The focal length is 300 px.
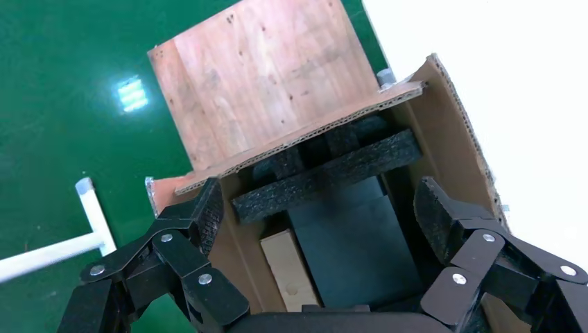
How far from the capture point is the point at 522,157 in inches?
16.40

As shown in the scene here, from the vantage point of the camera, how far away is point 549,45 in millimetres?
396

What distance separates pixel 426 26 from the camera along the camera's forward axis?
413 mm

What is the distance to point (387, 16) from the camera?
41.7 centimetres

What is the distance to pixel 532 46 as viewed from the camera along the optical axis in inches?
15.72
